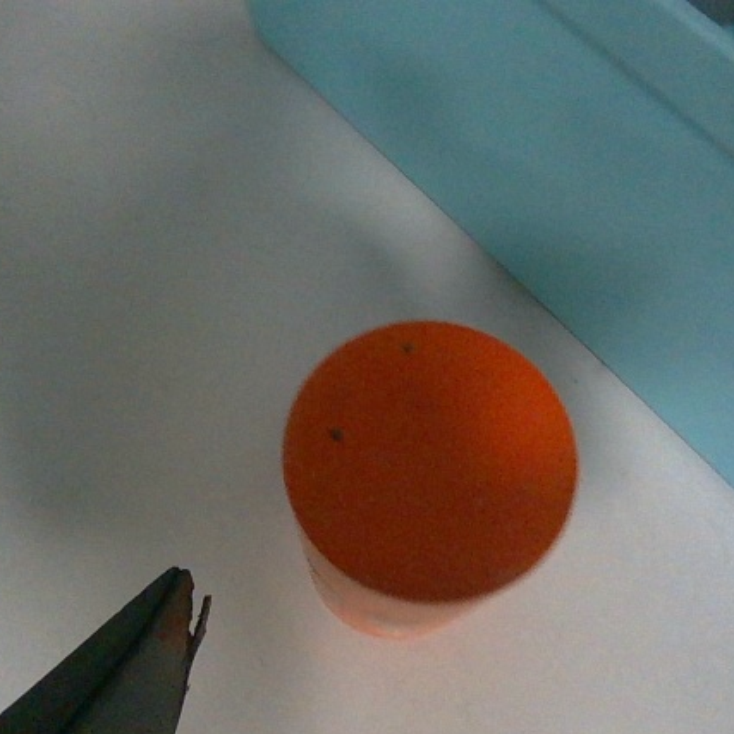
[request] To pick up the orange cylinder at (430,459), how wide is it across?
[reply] 4.5 centimetres
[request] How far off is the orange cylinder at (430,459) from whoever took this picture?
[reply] 10.3 centimetres
